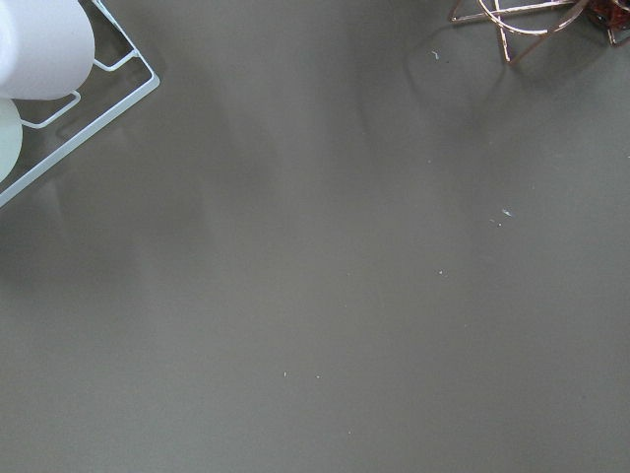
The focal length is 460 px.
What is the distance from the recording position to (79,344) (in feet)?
1.225

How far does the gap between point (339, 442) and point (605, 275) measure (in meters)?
0.258

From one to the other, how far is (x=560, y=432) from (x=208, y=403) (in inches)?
11.38

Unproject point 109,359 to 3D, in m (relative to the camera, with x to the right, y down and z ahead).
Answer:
(-0.168, 0.098, 0.373)

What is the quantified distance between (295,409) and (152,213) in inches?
7.80

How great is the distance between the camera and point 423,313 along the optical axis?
374mm

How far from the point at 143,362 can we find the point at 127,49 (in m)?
0.255

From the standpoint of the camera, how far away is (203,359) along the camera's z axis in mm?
373

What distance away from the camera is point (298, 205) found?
0.374 meters

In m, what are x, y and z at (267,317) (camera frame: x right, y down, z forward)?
(-0.039, 0.064, 0.374)

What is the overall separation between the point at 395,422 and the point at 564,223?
0.700 feet

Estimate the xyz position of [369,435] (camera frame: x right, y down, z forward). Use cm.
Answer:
(4.4, 15.9, 37.3)

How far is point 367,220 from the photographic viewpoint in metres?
0.374

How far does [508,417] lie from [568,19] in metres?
0.305

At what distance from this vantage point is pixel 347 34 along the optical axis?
1.231 feet

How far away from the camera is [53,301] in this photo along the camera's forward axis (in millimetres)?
374

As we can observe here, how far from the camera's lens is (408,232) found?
374 millimetres

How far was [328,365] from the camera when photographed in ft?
1.225
